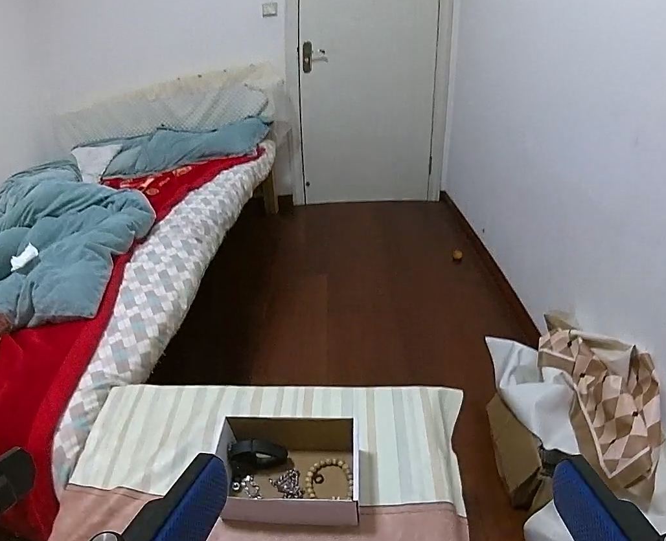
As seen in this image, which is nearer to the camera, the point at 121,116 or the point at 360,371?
the point at 360,371

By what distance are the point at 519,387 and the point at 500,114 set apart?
3.772ft

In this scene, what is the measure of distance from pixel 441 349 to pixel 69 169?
1.907 metres

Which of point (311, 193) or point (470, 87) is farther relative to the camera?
point (311, 193)

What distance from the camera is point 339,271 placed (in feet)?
5.793

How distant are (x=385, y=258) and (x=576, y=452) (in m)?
1.298

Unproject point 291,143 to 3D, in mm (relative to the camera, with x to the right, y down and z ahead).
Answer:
(-261, -763, 2302)

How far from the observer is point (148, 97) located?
2.028 meters

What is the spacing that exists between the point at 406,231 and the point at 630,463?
1676 mm

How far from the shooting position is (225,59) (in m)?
2.012

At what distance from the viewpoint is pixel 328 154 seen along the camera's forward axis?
233.9 centimetres

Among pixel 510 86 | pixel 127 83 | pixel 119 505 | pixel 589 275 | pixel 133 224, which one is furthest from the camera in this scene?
pixel 127 83

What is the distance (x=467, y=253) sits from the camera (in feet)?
6.096

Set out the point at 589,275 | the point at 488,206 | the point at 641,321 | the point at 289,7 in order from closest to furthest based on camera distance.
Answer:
the point at 641,321 → the point at 589,275 → the point at 488,206 → the point at 289,7

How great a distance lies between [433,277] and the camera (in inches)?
66.39

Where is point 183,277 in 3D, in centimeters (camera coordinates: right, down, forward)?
(-37.0, 0.7, 94.6)

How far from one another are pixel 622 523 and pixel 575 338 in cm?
96.2

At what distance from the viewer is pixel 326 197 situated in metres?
2.492

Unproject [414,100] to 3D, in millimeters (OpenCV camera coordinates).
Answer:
(438, -1010, 2160)

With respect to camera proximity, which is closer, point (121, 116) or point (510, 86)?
point (510, 86)

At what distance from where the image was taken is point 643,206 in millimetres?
673

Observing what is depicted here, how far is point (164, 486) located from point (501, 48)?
1.769 m

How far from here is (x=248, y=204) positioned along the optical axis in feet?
8.282
